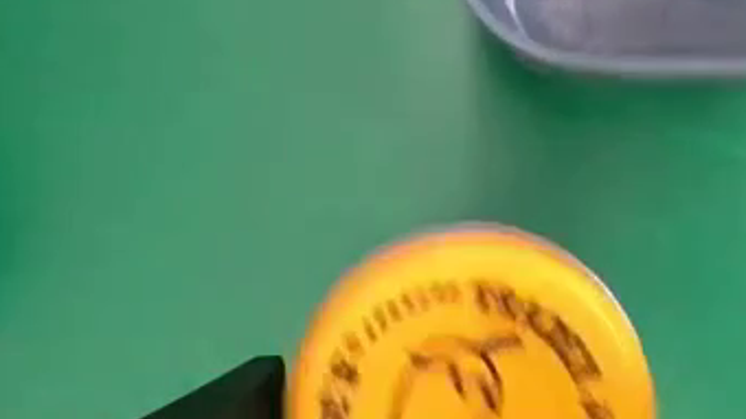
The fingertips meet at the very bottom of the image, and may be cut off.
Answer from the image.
| the lid near [472, 398] L/R of the jaws | left |
